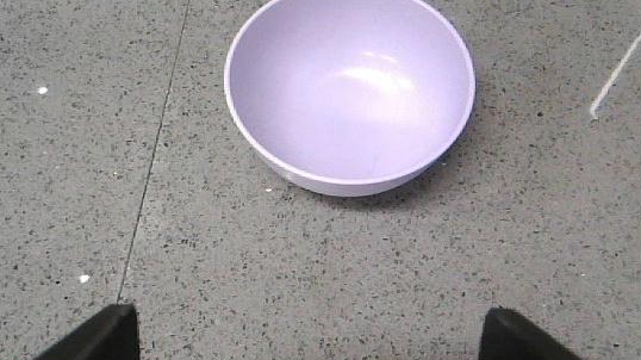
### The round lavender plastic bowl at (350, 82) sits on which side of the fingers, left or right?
right

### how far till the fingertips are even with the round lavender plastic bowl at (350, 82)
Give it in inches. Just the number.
10

